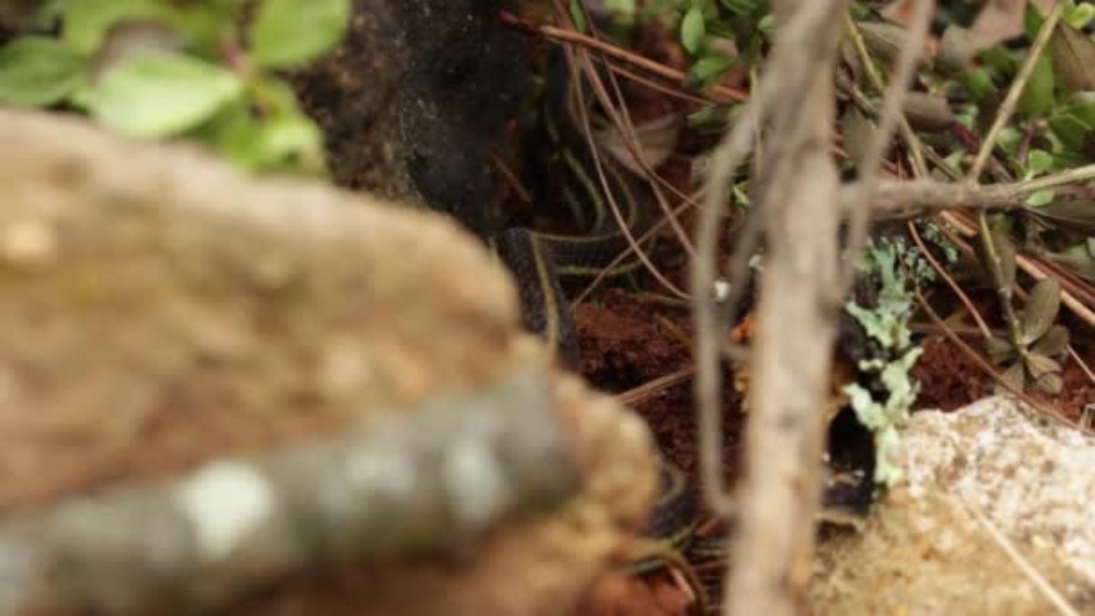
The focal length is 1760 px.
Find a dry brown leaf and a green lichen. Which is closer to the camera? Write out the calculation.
Dry brown leaf: pixel (645, 141), depth ≈ 69.9 cm
Green lichen: pixel (890, 352), depth ≈ 52.4 cm
Comparison: 52.4 < 69.9
Closer to the camera: green lichen
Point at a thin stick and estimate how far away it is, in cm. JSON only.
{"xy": [622, 56], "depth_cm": 63.0}
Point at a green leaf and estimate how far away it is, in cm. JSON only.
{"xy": [161, 94], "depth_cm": 40.6}
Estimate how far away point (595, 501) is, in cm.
41.1
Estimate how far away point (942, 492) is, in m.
0.519
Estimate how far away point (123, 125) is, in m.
0.404
